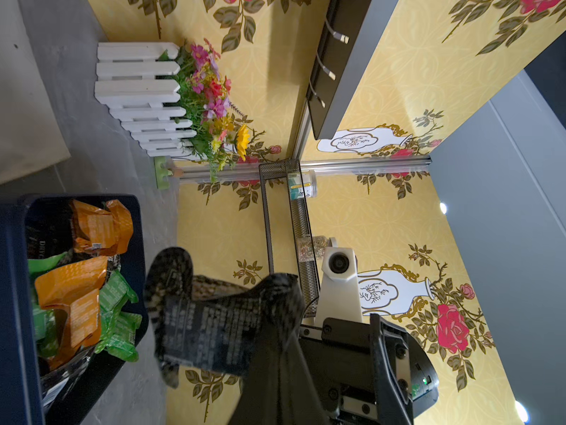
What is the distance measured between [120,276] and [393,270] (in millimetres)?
767

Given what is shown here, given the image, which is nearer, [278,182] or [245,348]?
[245,348]

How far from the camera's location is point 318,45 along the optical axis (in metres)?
0.45

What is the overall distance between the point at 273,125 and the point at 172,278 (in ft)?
2.10

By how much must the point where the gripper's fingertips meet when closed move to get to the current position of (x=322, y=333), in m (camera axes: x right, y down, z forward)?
(0.040, 0.059, 0.133)

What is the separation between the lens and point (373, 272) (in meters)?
0.79

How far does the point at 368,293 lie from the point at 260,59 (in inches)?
26.82

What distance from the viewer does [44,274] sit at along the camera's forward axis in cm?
19.4

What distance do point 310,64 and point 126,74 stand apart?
365 mm

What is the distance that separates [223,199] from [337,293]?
0.63 metres

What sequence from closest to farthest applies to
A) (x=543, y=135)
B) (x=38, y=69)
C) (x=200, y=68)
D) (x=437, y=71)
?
(x=38, y=69), (x=200, y=68), (x=437, y=71), (x=543, y=135)

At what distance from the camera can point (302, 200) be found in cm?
73.2

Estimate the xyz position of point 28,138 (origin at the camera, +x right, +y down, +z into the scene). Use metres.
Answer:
(-0.246, -0.067, 0.215)

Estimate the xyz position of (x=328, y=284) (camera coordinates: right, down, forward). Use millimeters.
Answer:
(48, 73, 263)

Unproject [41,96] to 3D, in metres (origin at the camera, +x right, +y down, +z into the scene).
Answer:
(-0.253, -0.113, 0.233)

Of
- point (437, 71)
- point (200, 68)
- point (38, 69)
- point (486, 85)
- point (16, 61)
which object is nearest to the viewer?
point (16, 61)

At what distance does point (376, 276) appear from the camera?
2.576 feet

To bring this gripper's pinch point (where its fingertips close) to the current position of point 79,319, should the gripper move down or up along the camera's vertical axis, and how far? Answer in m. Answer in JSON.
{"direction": "down", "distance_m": 0.047}

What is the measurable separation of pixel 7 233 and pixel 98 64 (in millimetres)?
310

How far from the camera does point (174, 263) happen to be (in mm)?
102

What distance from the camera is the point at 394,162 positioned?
92.7 cm

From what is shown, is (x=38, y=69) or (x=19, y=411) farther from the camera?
(x=38, y=69)

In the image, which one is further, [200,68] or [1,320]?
[200,68]

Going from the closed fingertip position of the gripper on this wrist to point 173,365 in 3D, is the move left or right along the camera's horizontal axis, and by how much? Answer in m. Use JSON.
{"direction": "left", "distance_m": 0.045}

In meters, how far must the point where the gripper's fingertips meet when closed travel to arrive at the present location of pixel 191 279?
0.04

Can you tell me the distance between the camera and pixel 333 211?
33.41 inches

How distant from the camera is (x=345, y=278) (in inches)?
10.07
